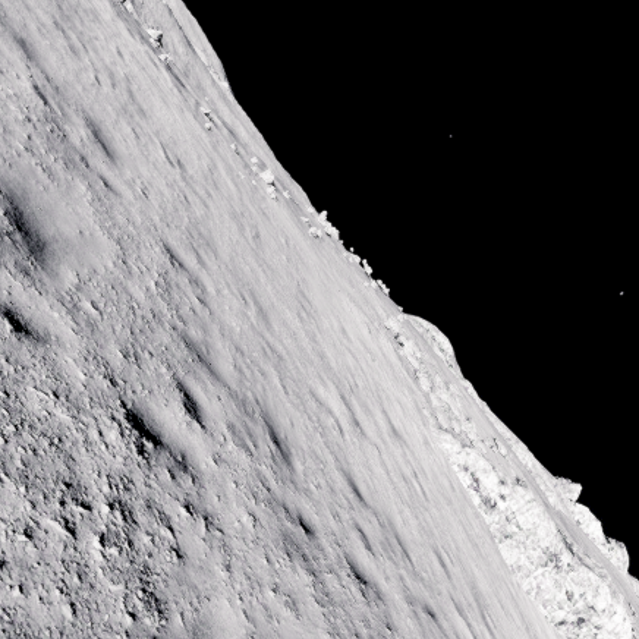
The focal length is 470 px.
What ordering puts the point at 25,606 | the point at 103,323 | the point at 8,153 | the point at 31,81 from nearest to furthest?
the point at 25,606, the point at 103,323, the point at 8,153, the point at 31,81

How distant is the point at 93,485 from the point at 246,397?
3.58 meters

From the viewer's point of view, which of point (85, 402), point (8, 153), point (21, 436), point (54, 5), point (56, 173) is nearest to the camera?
point (21, 436)

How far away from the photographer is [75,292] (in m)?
5.10

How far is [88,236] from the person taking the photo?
20.0ft

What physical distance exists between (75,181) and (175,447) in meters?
4.06

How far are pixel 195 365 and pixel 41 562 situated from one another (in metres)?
3.59

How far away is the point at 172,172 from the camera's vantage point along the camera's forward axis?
1113 centimetres

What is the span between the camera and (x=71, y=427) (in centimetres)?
386

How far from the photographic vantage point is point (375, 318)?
21.8 meters

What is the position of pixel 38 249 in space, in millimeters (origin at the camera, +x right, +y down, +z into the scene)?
(-2739, -658, 5038)

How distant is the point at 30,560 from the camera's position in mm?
2870

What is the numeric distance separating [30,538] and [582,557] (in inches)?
846

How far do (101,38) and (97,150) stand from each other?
6.82m

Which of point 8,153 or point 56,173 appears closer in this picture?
point 8,153

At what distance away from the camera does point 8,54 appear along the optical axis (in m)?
7.45

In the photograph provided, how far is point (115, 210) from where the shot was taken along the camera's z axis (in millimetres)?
7298

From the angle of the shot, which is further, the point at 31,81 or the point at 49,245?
the point at 31,81

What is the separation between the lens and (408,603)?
7671 millimetres

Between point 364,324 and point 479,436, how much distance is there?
33.6 ft

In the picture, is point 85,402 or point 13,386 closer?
point 13,386

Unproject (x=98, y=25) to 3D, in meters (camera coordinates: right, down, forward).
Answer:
(-5.67, -7.62, 13.65)

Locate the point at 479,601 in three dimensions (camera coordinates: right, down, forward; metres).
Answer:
(4.29, 7.54, 11.57)
